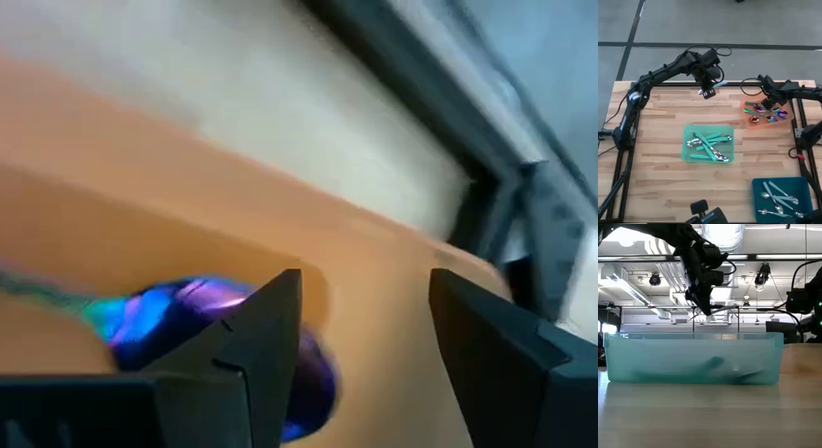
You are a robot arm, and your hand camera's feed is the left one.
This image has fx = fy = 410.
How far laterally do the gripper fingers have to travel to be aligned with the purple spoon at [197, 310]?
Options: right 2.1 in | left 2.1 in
left 2.1 in
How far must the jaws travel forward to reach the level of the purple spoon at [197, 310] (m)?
0.011 m
